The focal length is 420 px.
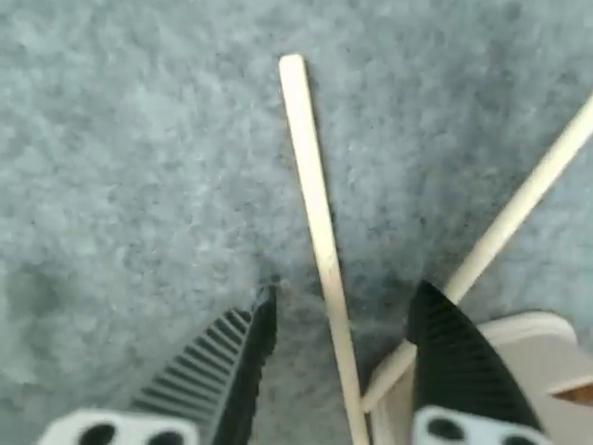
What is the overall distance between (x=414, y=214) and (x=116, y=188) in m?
0.080

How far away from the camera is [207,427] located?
0.077 m

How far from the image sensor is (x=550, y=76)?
111mm

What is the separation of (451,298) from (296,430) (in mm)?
70

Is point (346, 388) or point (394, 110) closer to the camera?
point (394, 110)

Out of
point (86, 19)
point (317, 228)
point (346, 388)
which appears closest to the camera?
point (86, 19)

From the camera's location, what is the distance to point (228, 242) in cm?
11.3

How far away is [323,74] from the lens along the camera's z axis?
0.101 meters

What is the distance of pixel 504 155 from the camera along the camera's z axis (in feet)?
0.387

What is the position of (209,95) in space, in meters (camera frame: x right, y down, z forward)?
(-0.020, -0.030, 0.098)

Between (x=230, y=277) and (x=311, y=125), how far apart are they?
0.156 ft

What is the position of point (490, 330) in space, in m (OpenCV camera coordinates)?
(0.063, 0.034, 0.136)

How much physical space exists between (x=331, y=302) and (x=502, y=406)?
0.052 m

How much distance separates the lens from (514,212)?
0.119 m

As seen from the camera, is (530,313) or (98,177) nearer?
(98,177)

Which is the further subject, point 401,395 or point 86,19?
point 401,395

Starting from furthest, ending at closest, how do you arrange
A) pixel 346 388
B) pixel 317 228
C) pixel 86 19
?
pixel 346 388 → pixel 317 228 → pixel 86 19

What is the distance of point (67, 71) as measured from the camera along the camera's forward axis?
3.57 inches

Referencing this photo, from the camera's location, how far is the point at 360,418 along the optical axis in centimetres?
13.8

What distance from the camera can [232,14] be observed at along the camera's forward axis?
92 mm

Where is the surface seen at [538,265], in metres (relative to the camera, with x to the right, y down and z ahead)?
(0.079, 0.013, 0.136)

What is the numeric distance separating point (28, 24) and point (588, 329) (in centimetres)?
19.1

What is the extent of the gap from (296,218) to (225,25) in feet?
0.163
